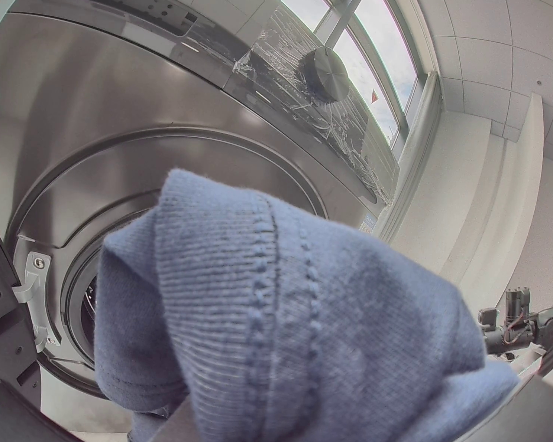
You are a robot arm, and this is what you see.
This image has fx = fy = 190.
In the depth comparison of point (247, 162) and point (436, 170), the closer one is point (247, 162).
Point (439, 185) appears at a camera distance of 78 in.
Point (413, 187) sits deeper in the scene than point (302, 65), by 74 in.
